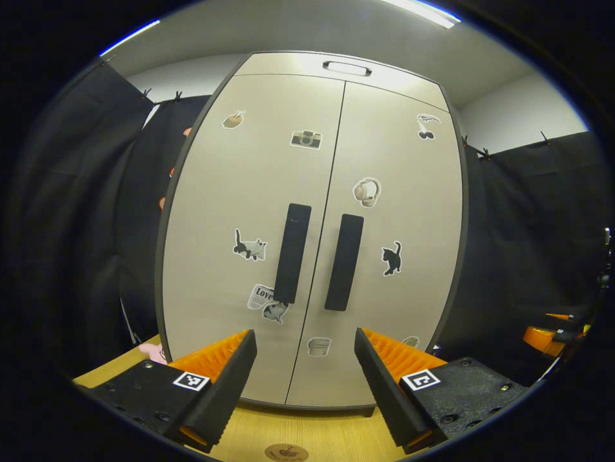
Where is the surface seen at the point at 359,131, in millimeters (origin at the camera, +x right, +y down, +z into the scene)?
(87, -192, 304)

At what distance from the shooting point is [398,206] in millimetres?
298

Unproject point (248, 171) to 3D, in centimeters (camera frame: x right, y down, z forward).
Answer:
(-9.0, -10.5, 29.5)

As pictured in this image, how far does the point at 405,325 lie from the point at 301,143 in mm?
388

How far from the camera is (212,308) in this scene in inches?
11.05

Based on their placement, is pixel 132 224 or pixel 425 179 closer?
pixel 425 179

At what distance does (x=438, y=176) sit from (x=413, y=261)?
182 mm

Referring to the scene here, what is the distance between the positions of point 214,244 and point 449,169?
44.0 cm

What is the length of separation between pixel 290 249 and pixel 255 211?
85 millimetres

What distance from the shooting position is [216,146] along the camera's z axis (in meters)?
0.30

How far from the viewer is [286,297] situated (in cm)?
26.1

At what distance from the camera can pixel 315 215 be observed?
11.53 inches

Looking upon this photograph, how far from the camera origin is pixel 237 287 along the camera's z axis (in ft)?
0.93

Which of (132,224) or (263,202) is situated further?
(132,224)

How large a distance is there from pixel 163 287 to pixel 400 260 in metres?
0.40

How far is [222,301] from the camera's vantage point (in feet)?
0.92

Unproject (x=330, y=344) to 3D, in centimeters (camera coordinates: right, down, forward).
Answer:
(3.8, 21.0, 28.5)

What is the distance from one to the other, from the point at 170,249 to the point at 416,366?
0.36m

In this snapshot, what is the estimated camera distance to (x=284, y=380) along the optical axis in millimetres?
280

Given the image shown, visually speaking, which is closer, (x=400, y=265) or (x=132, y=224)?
(x=400, y=265)

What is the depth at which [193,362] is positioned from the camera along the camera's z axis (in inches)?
3.11
